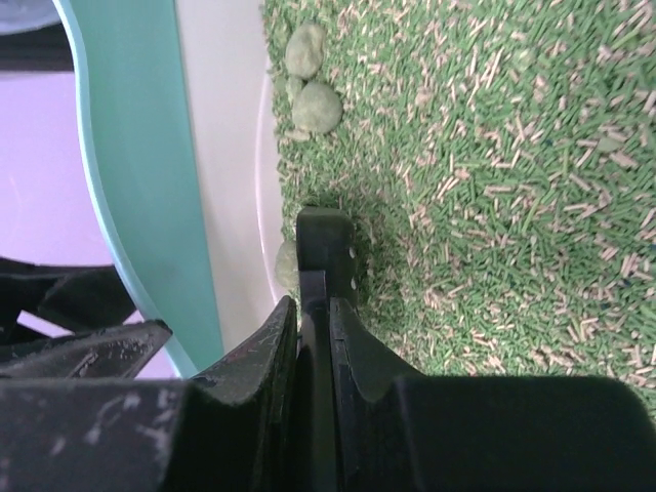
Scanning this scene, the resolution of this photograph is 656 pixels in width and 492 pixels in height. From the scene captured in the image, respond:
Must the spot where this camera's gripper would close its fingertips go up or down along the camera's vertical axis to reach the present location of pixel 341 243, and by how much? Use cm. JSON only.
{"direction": "up", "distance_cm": 2.3}

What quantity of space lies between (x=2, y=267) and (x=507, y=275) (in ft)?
0.912

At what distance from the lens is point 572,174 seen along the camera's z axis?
14.7cm

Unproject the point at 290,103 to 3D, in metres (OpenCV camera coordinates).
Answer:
(-0.025, -0.098, 0.269)

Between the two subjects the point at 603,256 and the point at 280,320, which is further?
the point at 603,256

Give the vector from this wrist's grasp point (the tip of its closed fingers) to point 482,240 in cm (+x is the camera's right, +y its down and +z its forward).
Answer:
(7.3, -2.4, 3.2)

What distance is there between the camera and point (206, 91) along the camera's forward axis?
0.269 meters

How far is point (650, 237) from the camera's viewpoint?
0.135 m

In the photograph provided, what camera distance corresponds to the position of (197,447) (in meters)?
0.036

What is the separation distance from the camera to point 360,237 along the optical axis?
257 mm

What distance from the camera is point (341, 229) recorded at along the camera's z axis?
0.185 meters

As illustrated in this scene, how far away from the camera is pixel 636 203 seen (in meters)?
0.135

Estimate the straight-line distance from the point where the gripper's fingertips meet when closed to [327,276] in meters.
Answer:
0.034

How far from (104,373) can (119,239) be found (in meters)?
0.072

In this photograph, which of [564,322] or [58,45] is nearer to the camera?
[564,322]

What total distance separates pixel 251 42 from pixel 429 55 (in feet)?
0.467

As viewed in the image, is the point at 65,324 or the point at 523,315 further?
the point at 65,324

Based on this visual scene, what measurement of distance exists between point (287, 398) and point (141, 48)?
233 mm

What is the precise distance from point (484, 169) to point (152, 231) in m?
0.186

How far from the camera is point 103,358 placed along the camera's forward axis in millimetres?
207

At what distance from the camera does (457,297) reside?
0.204 metres

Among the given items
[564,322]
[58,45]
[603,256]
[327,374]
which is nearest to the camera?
[327,374]

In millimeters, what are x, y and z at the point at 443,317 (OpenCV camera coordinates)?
(62, 37, 217)

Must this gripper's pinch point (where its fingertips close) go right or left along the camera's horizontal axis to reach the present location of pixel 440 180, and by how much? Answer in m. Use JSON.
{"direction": "right", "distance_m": 0.057}

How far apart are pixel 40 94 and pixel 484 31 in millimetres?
644

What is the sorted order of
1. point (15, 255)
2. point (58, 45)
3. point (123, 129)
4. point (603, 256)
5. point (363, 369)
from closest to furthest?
1. point (363, 369)
2. point (603, 256)
3. point (123, 129)
4. point (58, 45)
5. point (15, 255)

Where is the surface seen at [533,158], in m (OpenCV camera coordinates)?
(0.081, -0.036, 0.156)
